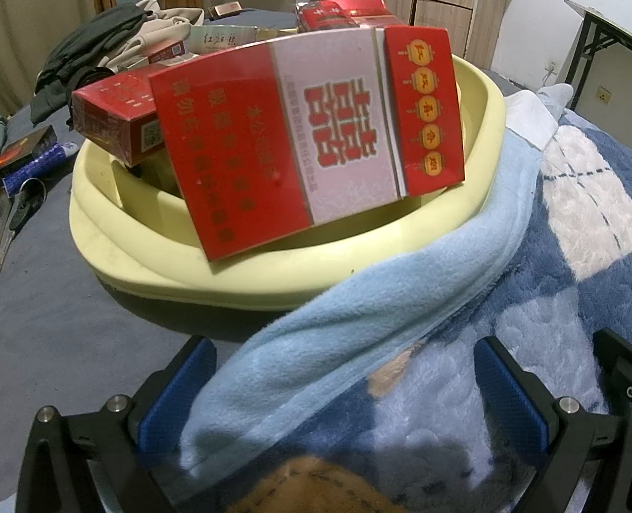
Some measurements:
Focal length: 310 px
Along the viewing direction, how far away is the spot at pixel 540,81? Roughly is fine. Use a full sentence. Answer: In camera coordinates, the spot at pixel 540,81 has a depth of 48 inches.
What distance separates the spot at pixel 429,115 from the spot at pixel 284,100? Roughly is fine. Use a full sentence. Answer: The vector from the spot at pixel 429,115 to the spot at pixel 284,100 has a length of 2 inches.
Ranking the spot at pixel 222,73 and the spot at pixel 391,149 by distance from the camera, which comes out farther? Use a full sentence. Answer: Out of the spot at pixel 222,73 and the spot at pixel 391,149, the one further from the camera is the spot at pixel 391,149.
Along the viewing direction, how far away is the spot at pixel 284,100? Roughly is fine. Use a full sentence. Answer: The spot at pixel 284,100 has a depth from the camera of 3 inches.
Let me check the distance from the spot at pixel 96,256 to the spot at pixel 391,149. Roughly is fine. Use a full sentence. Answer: The Euclidean distance from the spot at pixel 96,256 to the spot at pixel 391,149 measures 4 inches.
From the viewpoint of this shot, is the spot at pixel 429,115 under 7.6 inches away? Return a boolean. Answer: true
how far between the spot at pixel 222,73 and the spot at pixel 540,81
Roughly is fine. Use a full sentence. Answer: The Euclidean distance from the spot at pixel 222,73 to the spot at pixel 540,81 measures 80 inches.
